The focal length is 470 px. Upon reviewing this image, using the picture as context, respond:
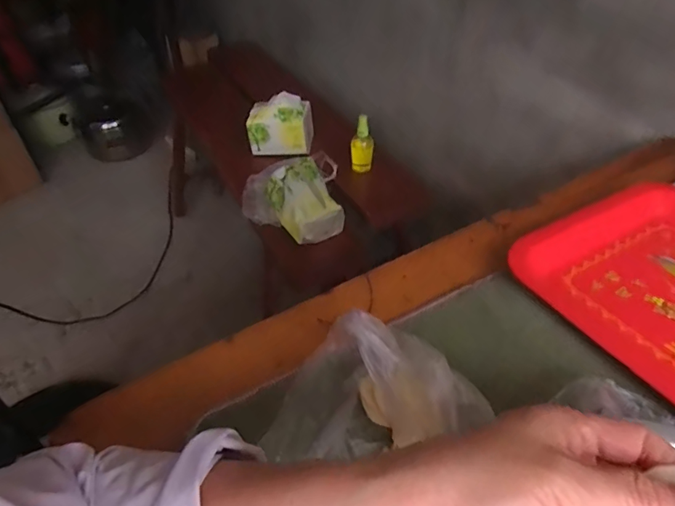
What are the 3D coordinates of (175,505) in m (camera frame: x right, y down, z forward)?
(-0.079, 0.124, 0.232)

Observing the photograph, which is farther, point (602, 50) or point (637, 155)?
point (602, 50)

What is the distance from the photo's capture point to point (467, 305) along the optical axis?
1.498 ft

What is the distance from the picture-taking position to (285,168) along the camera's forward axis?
2.690 ft

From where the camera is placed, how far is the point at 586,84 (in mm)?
803

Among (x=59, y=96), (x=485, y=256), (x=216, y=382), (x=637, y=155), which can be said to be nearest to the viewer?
(x=216, y=382)

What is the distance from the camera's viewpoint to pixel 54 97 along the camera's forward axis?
70.72 inches

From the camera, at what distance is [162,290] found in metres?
1.429

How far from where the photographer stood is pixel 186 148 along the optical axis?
1525 millimetres

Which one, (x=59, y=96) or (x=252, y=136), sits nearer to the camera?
(x=252, y=136)

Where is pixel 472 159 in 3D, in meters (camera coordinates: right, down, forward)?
(0.282, -0.196, 0.992)

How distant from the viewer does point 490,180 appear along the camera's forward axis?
3.154ft

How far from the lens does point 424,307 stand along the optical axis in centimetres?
46.8

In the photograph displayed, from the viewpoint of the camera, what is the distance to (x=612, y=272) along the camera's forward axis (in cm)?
49.0

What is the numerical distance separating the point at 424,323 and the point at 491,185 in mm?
590

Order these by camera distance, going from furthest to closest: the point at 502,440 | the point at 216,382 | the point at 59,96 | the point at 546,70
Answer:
1. the point at 59,96
2. the point at 546,70
3. the point at 216,382
4. the point at 502,440

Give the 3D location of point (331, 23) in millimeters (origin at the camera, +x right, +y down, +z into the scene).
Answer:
(-19, -679, 1400)

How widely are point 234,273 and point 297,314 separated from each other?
1.124 metres

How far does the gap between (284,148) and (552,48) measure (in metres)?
0.558

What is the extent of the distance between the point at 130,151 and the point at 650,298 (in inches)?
78.81

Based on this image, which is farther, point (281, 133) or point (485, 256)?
point (281, 133)

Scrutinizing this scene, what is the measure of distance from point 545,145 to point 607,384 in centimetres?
62.1

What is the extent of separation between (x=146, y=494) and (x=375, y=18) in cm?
125.3
